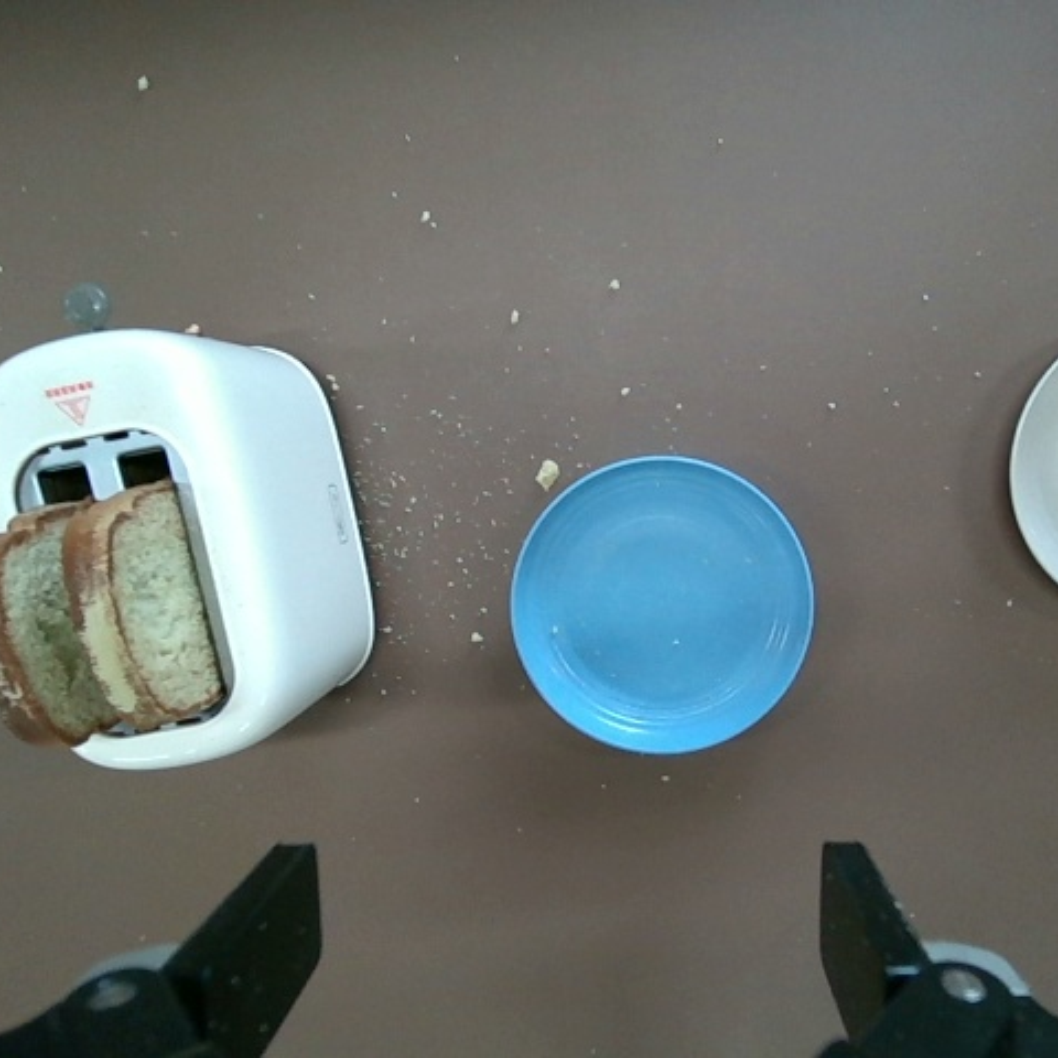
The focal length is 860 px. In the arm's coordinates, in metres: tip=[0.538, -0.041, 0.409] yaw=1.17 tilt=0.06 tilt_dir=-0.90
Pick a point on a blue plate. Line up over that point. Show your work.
Blue plate: pixel (660, 585)
Where the gripper would land: (629, 543)
Error right in the picture ≈ 0.020 m
Error up in the picture ≈ -0.029 m
Picture right, in the arm's axes = (cos(yaw), sin(yaw)) = (cos(1.17), sin(1.17)) = (0.390, 0.921)
Picture up, in the arm's axes = (-sin(yaw), cos(yaw)) = (-0.921, 0.390)
Move = error right * picture right + error up * picture up = 0.020 * (0.390, 0.921) + (-0.029) * (-0.921, 0.390) = (0.035, 0.007) m
Target = tip + move = (0.538, -0.041) + (0.035, 0.007) = (0.573, -0.034) m
Length of the move = sqrt(0.035^2 + 0.007^2) = 0.036 m
Lined up before moving (within 0.02 m)? 0.036 >= 0.02, so no
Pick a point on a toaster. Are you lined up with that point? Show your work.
Toaster: pixel (102, 413)
Where the gripper would land: (629, 543)
Error right in the picture ≈ -0.251 m
Error up in the picture ≈ 0.091 m
Picture right, in the arm's axes = (cos(yaw), sin(yaw)) = (cos(1.17), sin(1.17)) = (0.390, 0.921)
Picture up, in the arm's axes = (-sin(yaw), cos(yaw)) = (-0.921, 0.390)
Move = error right * picture right + error up * picture up = -0.251 * (0.390, 0.921) + 0.091 * (-0.921, 0.390) = (-0.182, -0.196) m
Target = tip + move = (0.538, -0.041) + (-0.182, -0.196) = (0.356, -0.237) m
Length of the move = sqrt((-0.182)^2 + (-0.196)^2) = 0.267 m
Lined up (within 0.02 m)? 0.267 >= 0.02, so no
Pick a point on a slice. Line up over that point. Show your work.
Slice: pixel (126, 560)
Where the gripper would land: (629, 543)
Error right in the picture ≈ -0.213 m
Error up in the picture ≈ 0.026 m
Picture right, in the arm's axes = (cos(yaw), sin(yaw)) = (cos(1.17), sin(1.17)) = (0.390, 0.921)
Picture up, in the arm's axes = (-sin(yaw), cos(yaw)) = (-0.921, 0.390)
Move = error right * picture right + error up * picture up = -0.213 * (0.390, 0.921) + 0.026 * (-0.921, 0.390) = (-0.107, -0.186) m
Target = tip + move = (0.538, -0.041) + (-0.107, -0.186) = (0.431, -0.227) m
Length of the move = sqrt((-0.107)^2 + (-0.186)^2) = 0.215 m
Lined up before moving (within 0.02 m)? 0.215 >= 0.02, so no
